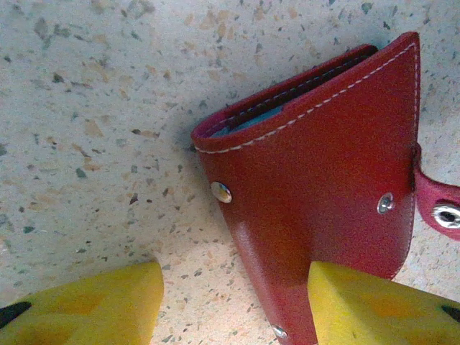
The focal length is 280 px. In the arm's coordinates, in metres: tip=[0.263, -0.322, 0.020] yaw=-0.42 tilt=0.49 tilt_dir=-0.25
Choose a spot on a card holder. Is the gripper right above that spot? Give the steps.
Card holder: pixel (323, 165)
Going straight down, the gripper lands at: (221, 257)
Gap right in the image ≈ 0.023 m
Gap up in the image ≈ 0.039 m
Image right, in the arm's axes = (cos(yaw), sin(yaw)) = (cos(-0.42), sin(-0.42)) = (0.913, -0.408)
Image up, in the arm's axes = (-sin(yaw), cos(yaw)) = (0.408, 0.913)
Move = gap right × image right + gap up × image up = 0.023 × (0.913, -0.408) + 0.039 × (0.408, 0.913) = (0.037, 0.026) m
New position = tip + move = (0.263, -0.322) + (0.037, 0.026) = (0.300, -0.296) m
Length of the move = √(0.037² + 0.026²) = 0.045 m
Lined up (within 0.02 m)? 0.045 ≥ 0.02, so no
